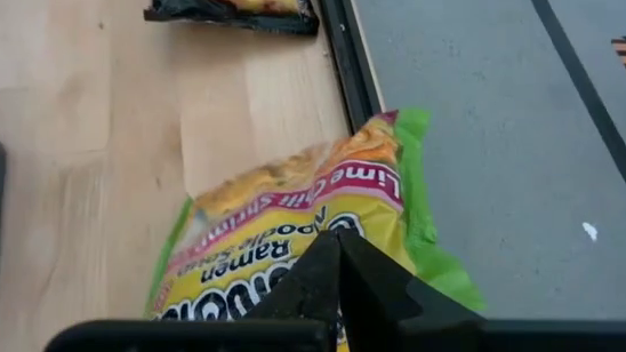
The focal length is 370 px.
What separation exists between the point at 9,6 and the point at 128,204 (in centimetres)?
19.3

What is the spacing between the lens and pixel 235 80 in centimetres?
26.2

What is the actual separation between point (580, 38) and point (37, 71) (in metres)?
1.813

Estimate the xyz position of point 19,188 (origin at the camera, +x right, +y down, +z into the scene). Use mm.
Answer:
(-182, 7, 218)

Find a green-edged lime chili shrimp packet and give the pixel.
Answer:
[307,220]

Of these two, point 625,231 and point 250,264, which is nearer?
point 250,264

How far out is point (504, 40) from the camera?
1441 mm

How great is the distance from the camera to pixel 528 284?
1087mm

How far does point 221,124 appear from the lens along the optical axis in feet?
0.814

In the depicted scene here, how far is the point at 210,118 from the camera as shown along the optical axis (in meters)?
0.249

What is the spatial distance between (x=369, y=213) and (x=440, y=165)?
1.140 meters

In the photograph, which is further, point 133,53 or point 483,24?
point 483,24

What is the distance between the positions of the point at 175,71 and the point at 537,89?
1452 millimetres

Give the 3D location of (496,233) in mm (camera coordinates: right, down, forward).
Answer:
(555, 176, 1136)

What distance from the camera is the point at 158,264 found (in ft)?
0.667

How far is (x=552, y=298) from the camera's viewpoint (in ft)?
3.534

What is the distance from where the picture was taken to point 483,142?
1.256 meters

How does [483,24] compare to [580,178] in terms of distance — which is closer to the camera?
[580,178]
